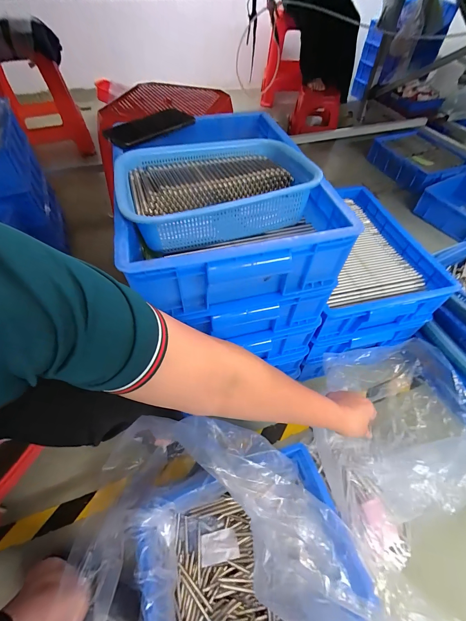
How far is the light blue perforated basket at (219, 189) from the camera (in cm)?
43.7
